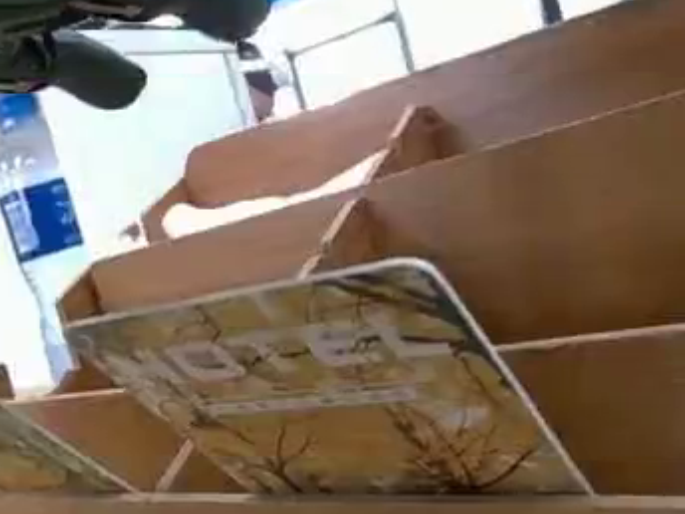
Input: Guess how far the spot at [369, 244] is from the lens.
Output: Approximately 23 centimeters.
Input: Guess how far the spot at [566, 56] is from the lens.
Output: Approximately 26 centimeters.
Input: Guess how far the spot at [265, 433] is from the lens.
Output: Approximately 12 centimeters.
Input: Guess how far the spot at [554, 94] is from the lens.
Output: Approximately 26 centimeters.
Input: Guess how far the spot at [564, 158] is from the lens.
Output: Approximately 21 centimeters.
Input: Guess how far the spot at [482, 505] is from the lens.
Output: Approximately 11 centimeters.
